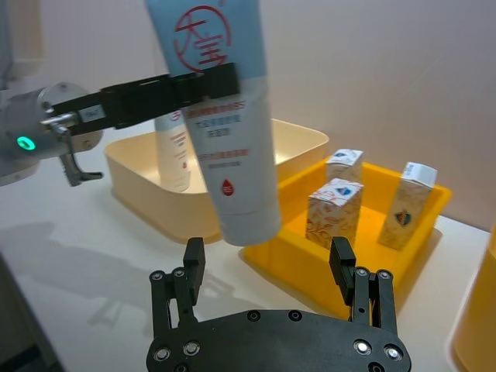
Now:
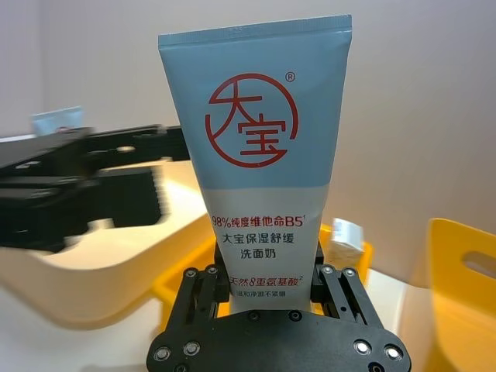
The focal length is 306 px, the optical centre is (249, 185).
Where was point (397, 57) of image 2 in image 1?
out of view
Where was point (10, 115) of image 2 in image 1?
hidden
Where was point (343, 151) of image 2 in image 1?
[423, 99]
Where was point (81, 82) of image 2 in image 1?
hidden
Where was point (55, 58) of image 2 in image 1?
hidden
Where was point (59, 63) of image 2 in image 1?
hidden
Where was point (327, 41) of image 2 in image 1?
out of view
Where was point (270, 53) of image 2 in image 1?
out of view
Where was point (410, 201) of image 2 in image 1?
out of view
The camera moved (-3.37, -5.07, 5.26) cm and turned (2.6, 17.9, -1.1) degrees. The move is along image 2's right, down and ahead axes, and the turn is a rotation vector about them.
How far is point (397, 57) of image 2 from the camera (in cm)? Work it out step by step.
Same point in image 1: out of view, so can't triangulate
Estimated depth ≈ 39.6 cm
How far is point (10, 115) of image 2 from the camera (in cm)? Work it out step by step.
Same point in image 1: hidden, so can't triangulate
Estimated depth ≈ 67.8 cm
